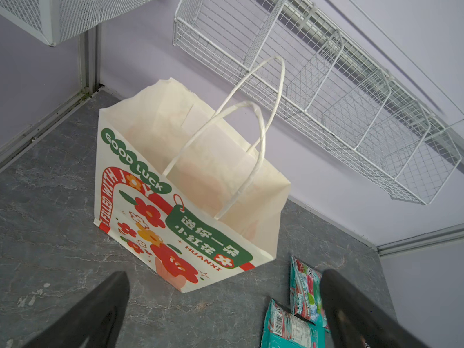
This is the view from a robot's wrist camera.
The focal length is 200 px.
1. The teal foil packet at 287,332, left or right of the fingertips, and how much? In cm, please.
14.1 centimetres to the right
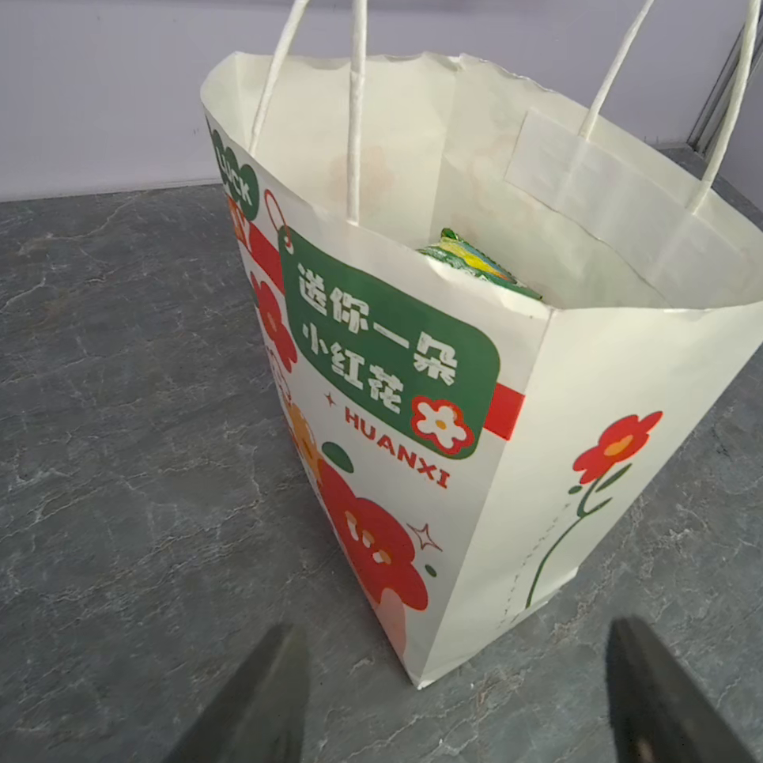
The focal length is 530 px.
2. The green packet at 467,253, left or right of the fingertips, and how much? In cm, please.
1.5 centimetres to the right
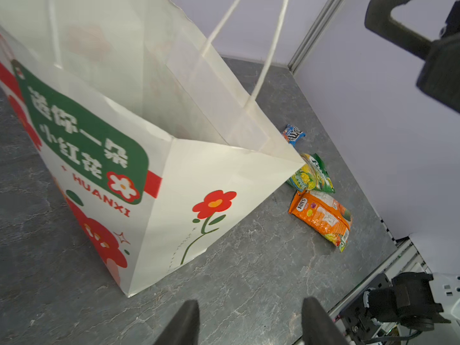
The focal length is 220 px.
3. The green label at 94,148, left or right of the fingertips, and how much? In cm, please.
9.5 centimetres to the left
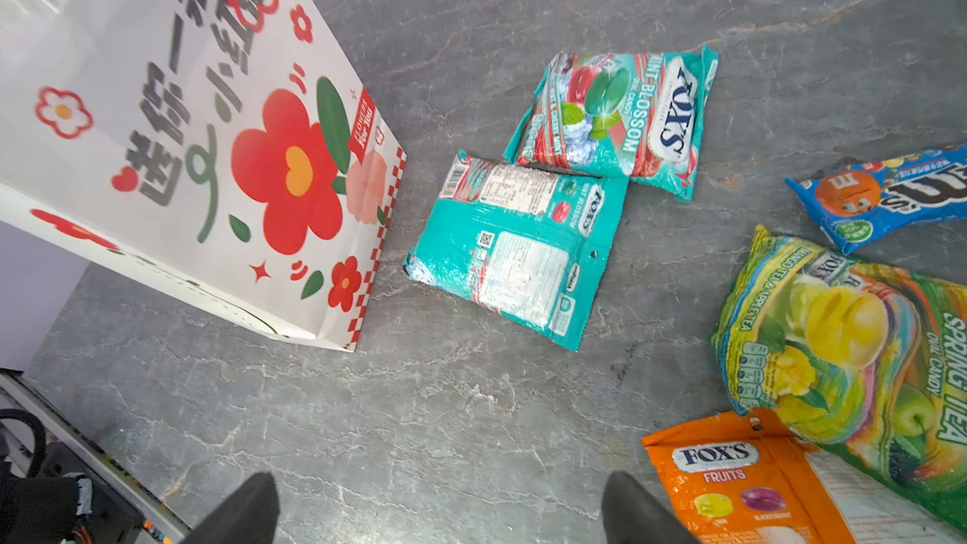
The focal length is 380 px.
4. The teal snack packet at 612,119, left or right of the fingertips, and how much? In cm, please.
14.5 centimetres to the right
